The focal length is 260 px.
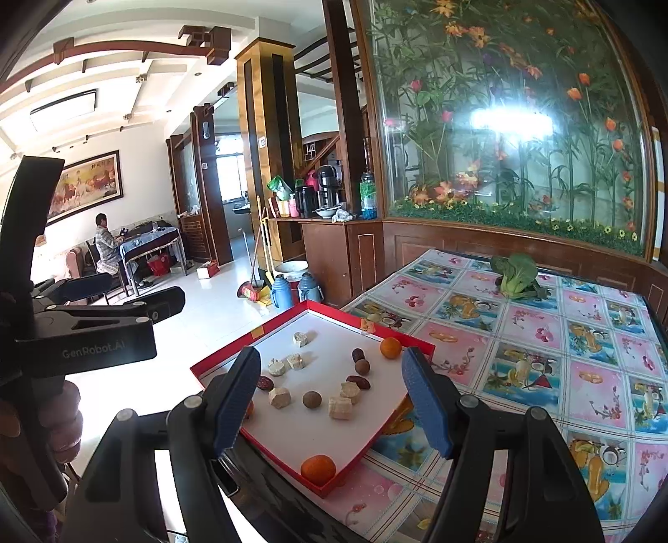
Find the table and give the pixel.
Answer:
(542, 334)

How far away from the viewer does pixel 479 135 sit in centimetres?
105.8

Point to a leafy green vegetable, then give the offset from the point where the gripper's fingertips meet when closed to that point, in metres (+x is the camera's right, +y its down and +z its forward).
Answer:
(515, 277), offset (0.405, -0.047, 0.330)

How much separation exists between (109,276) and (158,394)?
8.297 feet

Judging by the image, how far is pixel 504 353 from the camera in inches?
12.98

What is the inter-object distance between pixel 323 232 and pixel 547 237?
141.5cm

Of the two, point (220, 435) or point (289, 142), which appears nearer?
point (220, 435)

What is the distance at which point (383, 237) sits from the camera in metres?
1.640

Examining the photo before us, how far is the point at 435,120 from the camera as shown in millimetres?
1184

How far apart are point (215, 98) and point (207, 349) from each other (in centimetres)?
314.4

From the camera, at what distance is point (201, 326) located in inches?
77.33

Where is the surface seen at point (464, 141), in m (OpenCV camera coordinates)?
(0.743, -0.780, 1.131)

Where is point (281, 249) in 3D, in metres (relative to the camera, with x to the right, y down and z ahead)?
(-0.438, -0.285, 2.229)

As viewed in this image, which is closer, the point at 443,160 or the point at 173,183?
the point at 443,160

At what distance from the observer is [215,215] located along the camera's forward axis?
11.050 ft

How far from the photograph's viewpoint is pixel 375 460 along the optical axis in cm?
21.8

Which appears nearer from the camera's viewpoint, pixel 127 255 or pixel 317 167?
pixel 317 167

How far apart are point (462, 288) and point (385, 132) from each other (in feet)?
4.273

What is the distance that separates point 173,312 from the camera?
0.457 feet
